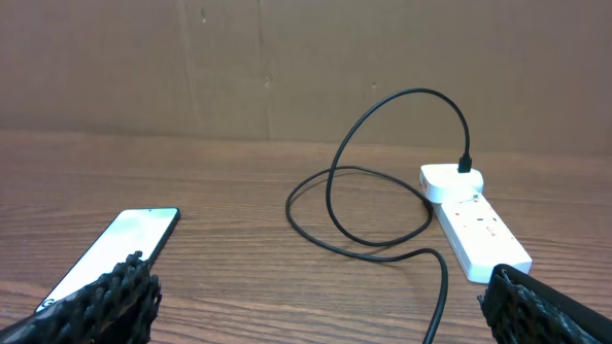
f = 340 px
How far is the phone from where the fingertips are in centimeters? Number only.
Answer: 36.5
